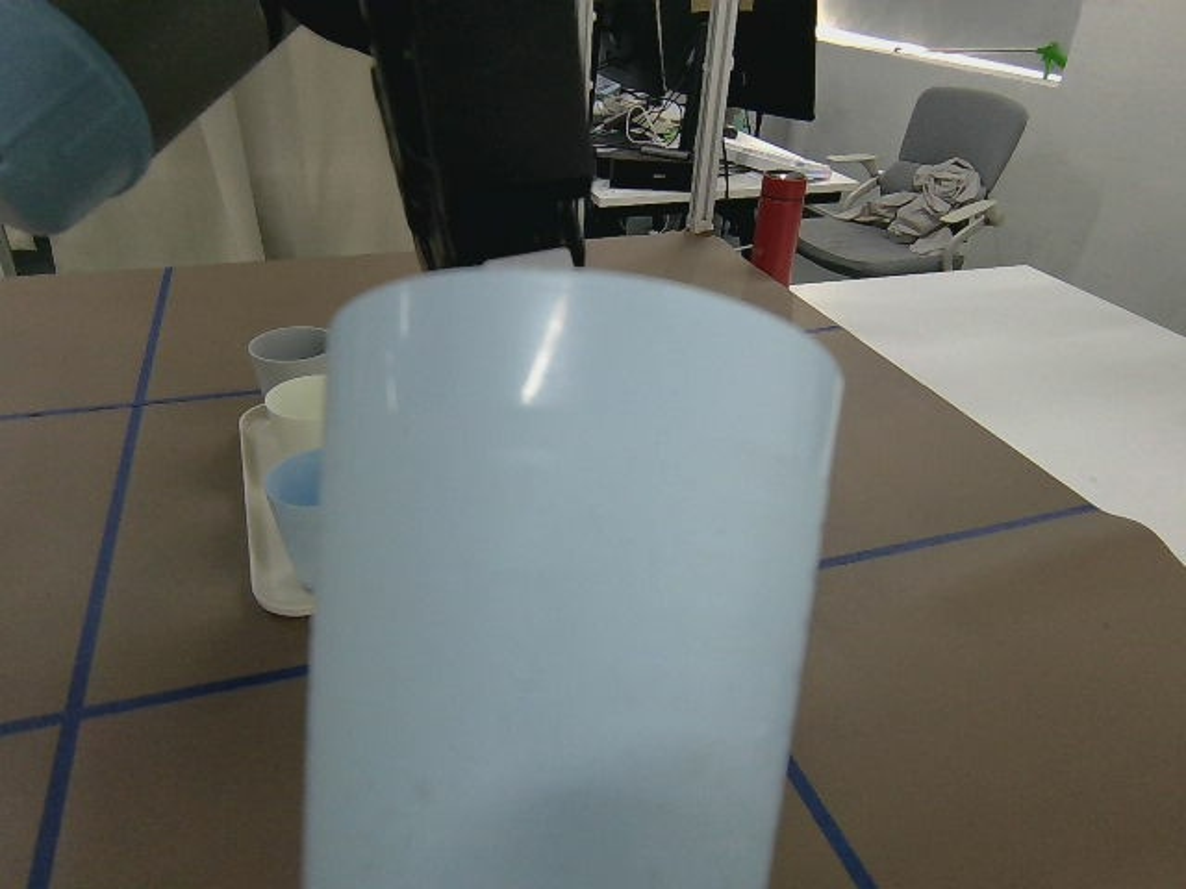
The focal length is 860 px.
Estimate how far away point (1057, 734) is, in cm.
53.2
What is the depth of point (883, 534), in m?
0.705
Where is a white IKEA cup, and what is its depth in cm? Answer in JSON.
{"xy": [579, 458], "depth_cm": 10.8}
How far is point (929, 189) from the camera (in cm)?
274.9
